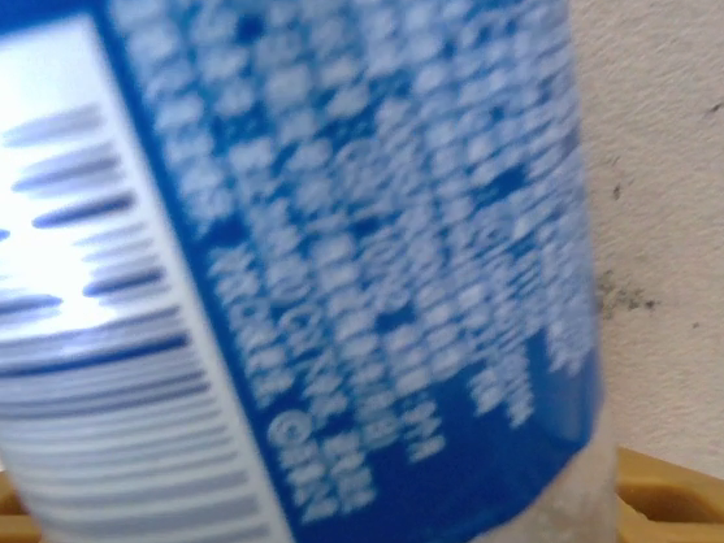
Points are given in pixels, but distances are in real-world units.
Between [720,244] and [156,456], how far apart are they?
8.3 cm

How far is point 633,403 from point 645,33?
5.9cm

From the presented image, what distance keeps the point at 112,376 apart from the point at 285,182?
0.02 meters

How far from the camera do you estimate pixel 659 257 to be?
0.08 metres

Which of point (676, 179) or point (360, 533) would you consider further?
point (676, 179)

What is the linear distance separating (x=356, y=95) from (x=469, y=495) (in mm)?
38

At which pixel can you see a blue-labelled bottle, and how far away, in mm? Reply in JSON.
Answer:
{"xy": [328, 240], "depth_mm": 41}

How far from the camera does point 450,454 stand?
0.05m

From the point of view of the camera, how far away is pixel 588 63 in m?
0.07

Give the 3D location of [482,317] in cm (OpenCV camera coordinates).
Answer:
(1.1, 0.4, 4.7)

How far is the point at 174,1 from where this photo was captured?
0.04 m

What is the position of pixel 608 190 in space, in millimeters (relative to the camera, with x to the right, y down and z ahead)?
(37, -12, 77)

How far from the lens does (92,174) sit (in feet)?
0.12

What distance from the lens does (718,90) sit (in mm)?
72

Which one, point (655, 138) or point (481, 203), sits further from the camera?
point (655, 138)

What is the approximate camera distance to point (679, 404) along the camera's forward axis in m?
0.09

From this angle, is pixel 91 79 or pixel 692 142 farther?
pixel 692 142

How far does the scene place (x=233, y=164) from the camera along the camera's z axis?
0.124 feet
